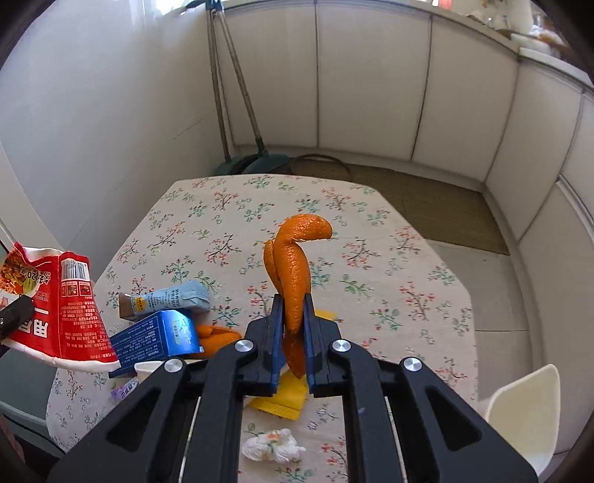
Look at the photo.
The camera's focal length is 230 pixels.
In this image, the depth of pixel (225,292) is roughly 0.293 metres.
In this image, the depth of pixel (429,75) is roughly 0.533 metres.
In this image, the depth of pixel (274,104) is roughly 0.792 metres.
